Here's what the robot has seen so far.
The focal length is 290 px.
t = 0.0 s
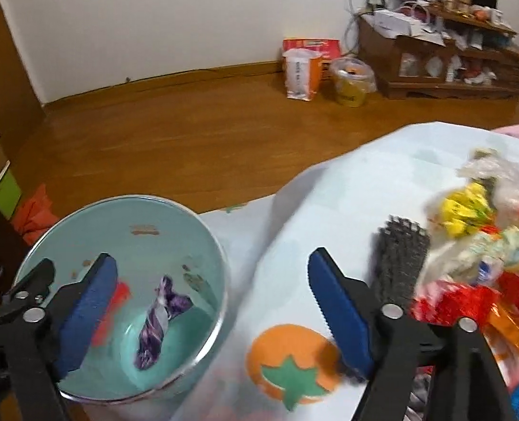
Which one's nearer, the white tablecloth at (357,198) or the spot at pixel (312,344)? spot at pixel (312,344)
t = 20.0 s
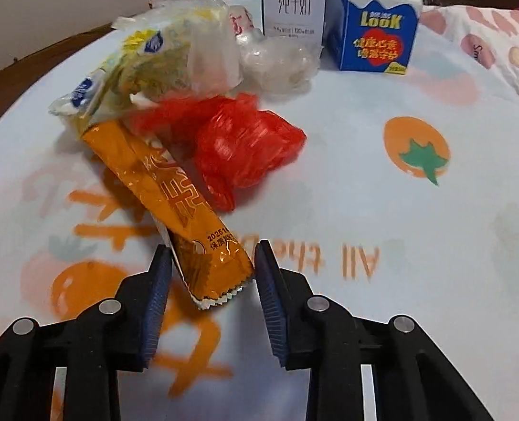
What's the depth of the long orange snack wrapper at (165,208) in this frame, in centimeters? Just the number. 12.6
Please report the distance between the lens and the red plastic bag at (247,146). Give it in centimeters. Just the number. 14.0
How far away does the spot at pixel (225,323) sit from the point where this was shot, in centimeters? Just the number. 13.2
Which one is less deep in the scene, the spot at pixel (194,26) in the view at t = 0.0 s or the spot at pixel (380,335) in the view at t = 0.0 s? spot at pixel (380,335) in the view at t = 0.0 s
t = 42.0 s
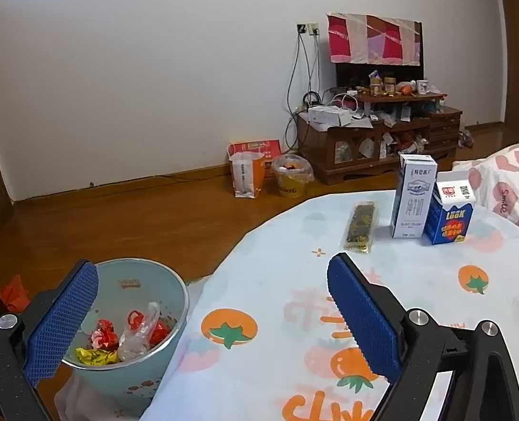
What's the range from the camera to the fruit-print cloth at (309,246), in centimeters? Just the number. 45.0
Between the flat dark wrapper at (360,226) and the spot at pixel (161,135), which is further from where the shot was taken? spot at pixel (161,135)
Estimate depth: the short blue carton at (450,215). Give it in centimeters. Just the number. 39.7
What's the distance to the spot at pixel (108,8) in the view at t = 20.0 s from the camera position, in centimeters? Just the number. 137.5
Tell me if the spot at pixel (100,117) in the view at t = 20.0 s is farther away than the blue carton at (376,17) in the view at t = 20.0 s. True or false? False
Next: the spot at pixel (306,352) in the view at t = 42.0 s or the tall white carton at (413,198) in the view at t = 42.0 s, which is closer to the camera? spot at pixel (306,352) in the view at t = 42.0 s
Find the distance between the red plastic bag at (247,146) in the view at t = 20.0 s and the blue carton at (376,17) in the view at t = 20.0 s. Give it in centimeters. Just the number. 16.8
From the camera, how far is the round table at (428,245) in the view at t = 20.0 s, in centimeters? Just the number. 14.9
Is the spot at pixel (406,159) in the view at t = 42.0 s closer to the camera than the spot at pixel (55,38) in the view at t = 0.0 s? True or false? True
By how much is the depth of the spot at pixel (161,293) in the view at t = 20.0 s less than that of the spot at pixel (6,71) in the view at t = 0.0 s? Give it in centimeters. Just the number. 114.9
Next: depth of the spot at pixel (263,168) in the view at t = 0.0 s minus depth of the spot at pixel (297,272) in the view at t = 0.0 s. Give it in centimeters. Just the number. 103.0
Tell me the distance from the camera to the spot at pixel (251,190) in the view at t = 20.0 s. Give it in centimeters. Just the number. 16.9
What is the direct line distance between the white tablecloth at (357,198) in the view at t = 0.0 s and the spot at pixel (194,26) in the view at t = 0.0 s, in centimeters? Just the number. 177.4
